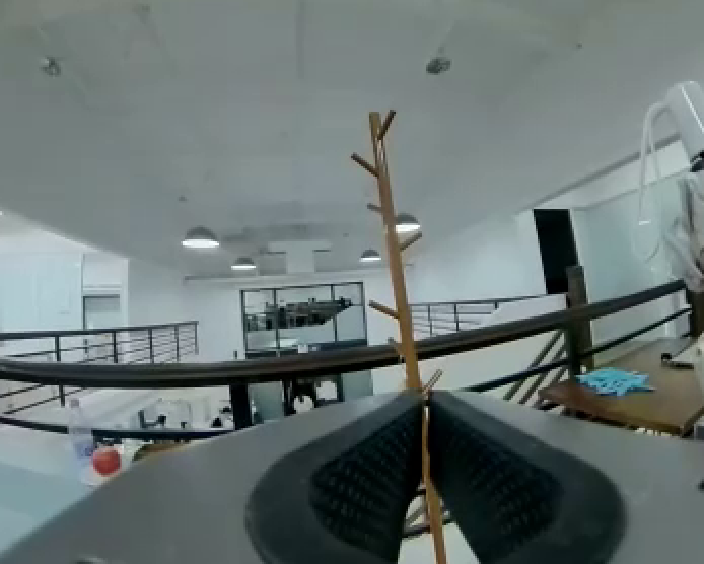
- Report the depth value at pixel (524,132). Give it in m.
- ~3.22 metres.
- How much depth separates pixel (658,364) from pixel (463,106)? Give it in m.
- ~2.50 metres.
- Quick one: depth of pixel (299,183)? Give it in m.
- ~5.08 metres.
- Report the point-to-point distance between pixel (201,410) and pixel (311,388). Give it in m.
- ~2.48 metres.
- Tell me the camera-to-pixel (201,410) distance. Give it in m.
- ~6.46 metres.
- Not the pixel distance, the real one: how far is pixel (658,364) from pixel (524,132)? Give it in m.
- ~3.40 metres.
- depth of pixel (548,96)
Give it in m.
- ~2.73 metres.
